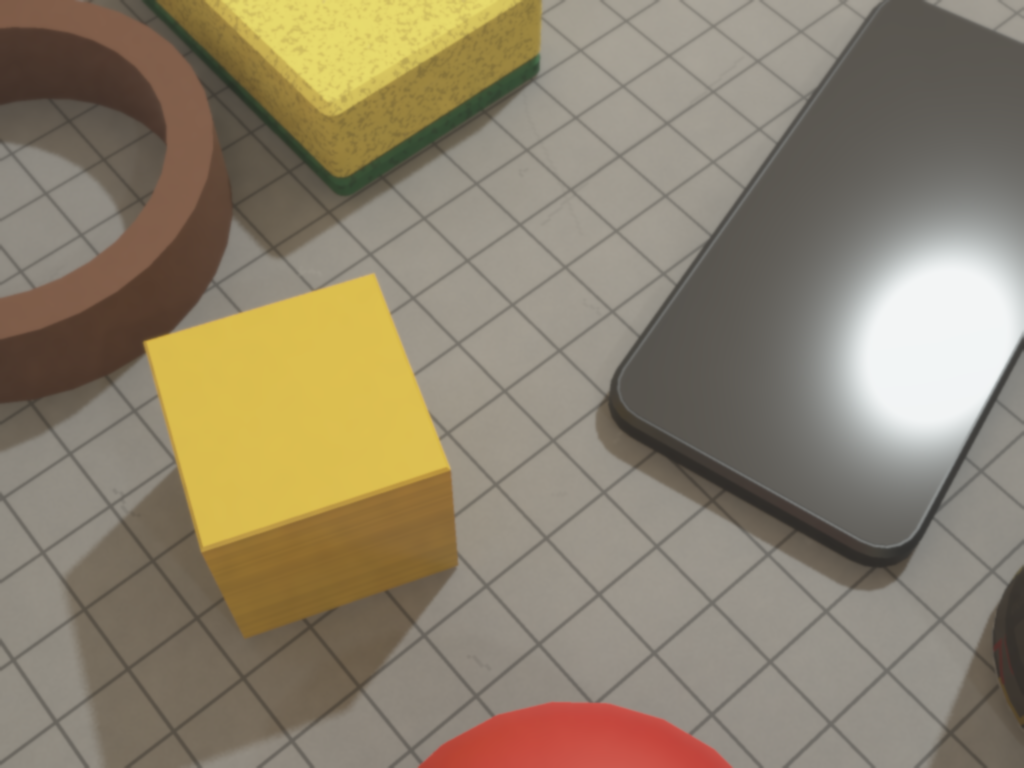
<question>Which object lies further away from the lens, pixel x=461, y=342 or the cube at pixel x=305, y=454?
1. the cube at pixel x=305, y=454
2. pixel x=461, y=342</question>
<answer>2. pixel x=461, y=342</answer>
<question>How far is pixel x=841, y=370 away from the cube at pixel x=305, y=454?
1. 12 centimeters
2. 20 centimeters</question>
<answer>1. 12 centimeters</answer>
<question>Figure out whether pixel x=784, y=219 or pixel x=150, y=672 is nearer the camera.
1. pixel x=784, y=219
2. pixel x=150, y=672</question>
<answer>2. pixel x=150, y=672</answer>
